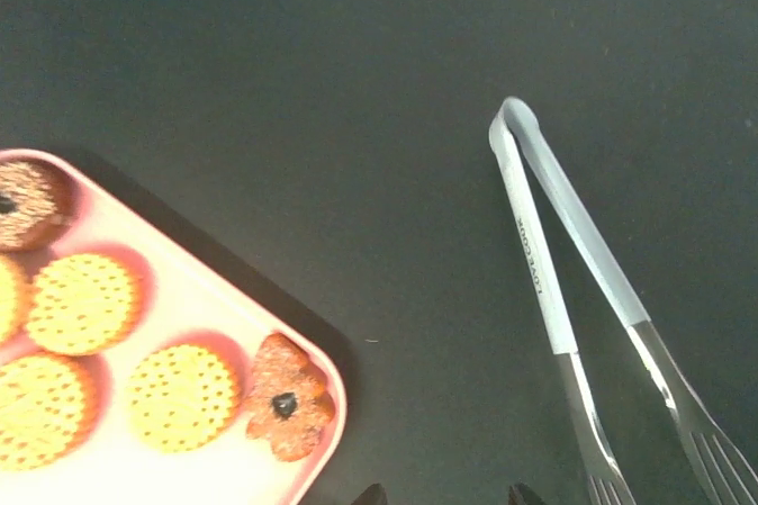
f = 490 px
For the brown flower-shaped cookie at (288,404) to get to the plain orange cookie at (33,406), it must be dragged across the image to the left.
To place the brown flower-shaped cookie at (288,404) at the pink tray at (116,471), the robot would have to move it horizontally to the left in the image.
